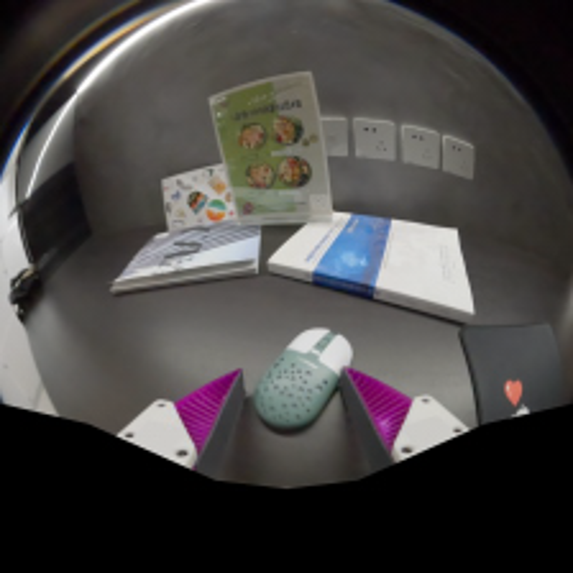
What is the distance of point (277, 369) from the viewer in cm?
16.9

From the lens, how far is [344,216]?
1.429 ft

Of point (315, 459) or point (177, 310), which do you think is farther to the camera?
point (177, 310)

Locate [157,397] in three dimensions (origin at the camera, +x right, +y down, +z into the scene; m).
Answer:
(-0.136, 0.118, 0.183)

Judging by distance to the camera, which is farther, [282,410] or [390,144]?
[390,144]

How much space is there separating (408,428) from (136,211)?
33.37 inches

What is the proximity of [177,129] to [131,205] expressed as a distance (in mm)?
340

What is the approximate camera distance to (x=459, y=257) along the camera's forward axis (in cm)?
28.8

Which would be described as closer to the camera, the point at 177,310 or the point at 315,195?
the point at 177,310

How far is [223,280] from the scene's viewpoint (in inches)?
13.48

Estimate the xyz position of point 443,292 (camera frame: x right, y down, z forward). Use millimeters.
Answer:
(202, 9, 236)

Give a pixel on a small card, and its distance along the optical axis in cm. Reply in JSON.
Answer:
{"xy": [200, 198], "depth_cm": 49.8}

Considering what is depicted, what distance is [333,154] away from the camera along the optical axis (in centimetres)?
40.3

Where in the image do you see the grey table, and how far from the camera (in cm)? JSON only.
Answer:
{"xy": [257, 321], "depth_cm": 26.7}

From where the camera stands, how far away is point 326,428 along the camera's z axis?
15.8 centimetres

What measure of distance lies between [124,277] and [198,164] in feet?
1.101

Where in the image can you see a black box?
[510, 367]

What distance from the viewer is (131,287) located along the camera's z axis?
1.103ft

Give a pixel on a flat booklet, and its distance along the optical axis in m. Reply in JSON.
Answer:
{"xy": [185, 257], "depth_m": 0.389}

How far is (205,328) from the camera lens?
0.262m

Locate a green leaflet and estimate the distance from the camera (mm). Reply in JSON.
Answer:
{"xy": [269, 147], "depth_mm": 361}

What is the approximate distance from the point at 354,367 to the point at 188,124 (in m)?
0.622
